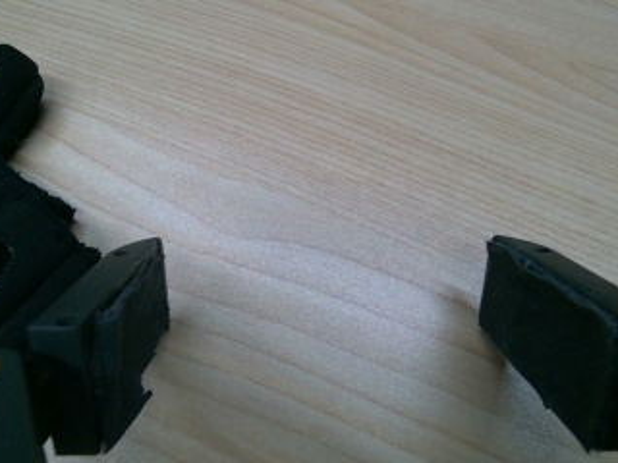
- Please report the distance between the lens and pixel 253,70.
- That's 5.8 in.
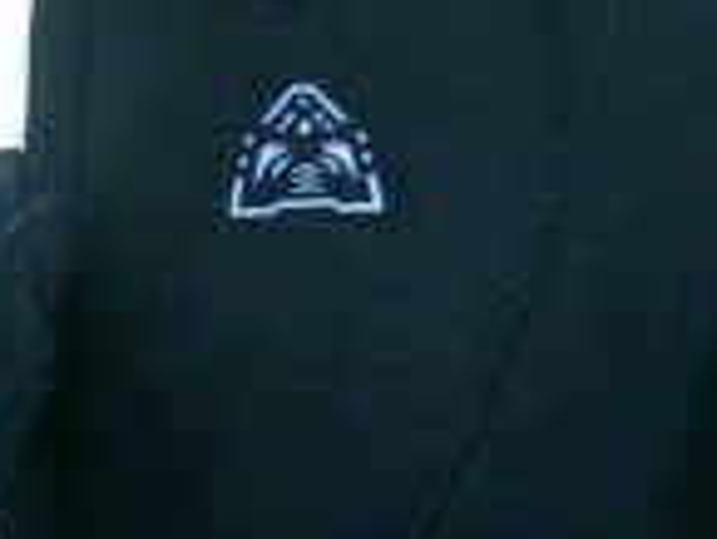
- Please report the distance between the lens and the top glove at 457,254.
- That's 4.5 in.
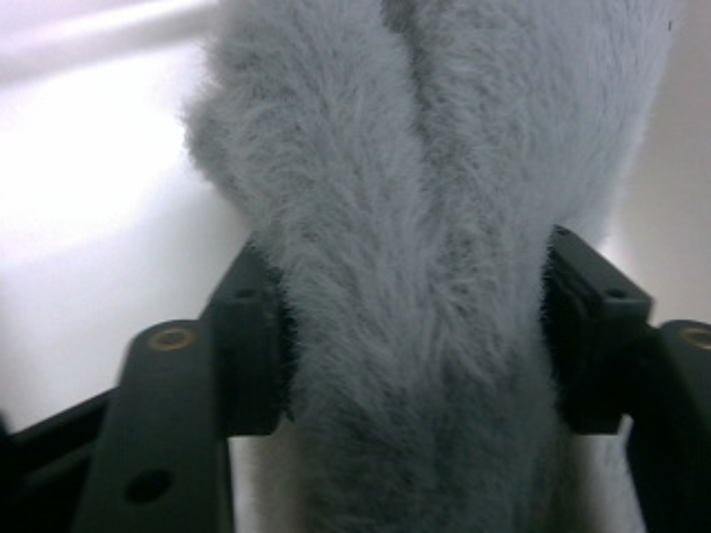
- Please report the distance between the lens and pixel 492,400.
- That's 3.2 in.
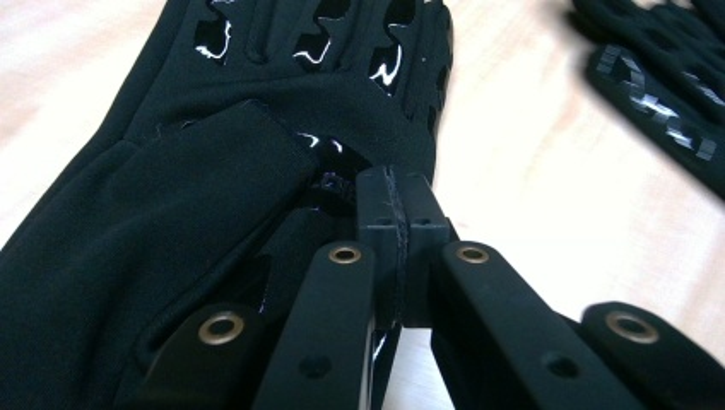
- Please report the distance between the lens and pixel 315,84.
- That's 4.8 in.
